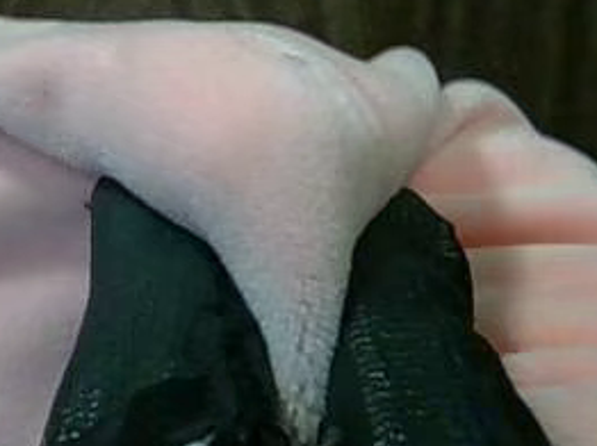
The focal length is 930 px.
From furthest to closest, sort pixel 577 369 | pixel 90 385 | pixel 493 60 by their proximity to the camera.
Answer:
pixel 493 60 > pixel 577 369 > pixel 90 385

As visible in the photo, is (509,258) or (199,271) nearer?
(199,271)

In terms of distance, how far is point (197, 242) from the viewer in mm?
71

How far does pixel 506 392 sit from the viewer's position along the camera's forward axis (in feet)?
0.21

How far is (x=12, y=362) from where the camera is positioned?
0.11 metres

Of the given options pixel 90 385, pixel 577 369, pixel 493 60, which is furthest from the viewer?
pixel 493 60

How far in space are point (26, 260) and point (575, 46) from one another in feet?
1.71

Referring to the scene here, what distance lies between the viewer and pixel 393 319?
0.217ft

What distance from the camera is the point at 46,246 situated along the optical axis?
0.356 feet

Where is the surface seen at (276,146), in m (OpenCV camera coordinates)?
(-0.002, -0.006, 0.072)

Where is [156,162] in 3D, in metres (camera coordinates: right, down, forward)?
(-0.012, -0.005, 0.075)

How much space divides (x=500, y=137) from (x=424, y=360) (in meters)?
0.09

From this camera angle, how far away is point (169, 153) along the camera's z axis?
0.242 feet

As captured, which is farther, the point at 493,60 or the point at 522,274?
the point at 493,60

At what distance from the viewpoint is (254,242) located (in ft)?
0.22

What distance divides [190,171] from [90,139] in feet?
0.06

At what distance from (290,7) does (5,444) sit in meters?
0.57

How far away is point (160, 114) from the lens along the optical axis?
7.6 centimetres

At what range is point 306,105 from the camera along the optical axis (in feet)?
0.24

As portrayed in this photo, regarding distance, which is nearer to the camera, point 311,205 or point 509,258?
point 311,205

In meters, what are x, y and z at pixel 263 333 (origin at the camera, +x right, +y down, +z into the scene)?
(-0.003, 0.008, 0.066)
